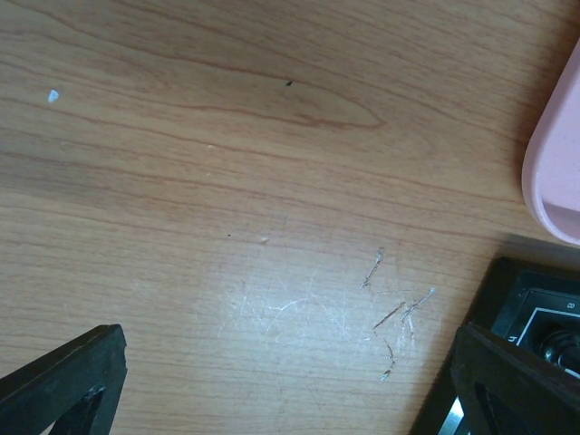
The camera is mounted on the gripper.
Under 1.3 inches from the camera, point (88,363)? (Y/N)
N.
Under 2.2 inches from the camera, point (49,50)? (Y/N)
N.
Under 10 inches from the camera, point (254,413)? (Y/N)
Y.
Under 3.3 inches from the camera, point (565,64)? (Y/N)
N.
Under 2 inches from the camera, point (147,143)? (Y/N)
N.
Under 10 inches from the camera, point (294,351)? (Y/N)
Y.
